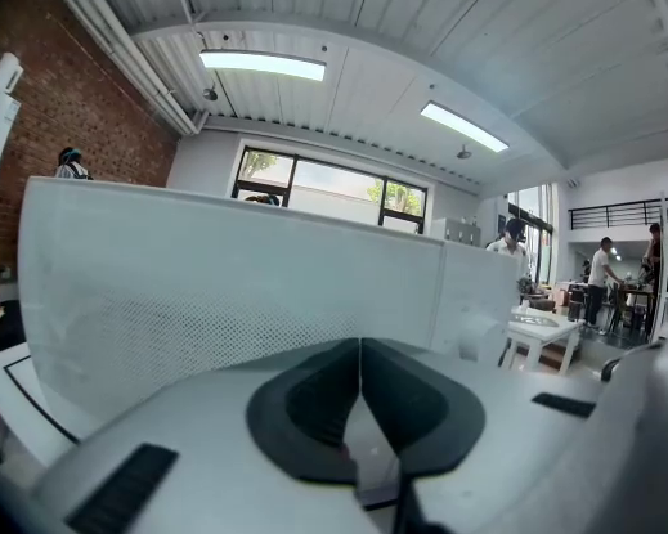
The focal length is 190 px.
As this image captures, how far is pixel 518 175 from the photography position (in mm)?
2266

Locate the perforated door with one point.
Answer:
(202, 304)

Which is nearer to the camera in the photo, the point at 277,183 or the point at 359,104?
the point at 359,104

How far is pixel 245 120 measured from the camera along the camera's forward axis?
2.41 m

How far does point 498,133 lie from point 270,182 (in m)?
3.42

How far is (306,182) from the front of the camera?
3027 mm

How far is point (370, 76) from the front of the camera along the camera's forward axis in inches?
55.68

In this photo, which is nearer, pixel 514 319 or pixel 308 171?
pixel 514 319

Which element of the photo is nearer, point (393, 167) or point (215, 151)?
point (215, 151)

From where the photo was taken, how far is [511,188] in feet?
8.12

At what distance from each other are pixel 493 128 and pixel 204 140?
4.19 metres

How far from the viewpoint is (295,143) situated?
2699 millimetres

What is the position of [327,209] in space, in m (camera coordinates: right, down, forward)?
(-0.118, -0.961, 3.136)

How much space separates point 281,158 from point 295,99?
108.0 cm

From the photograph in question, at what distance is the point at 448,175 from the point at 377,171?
4.700 ft

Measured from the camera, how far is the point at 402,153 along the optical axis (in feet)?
9.31

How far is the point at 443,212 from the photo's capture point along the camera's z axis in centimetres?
325.1

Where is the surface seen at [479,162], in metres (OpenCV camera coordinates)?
(2.442, -1.742, 2.449)
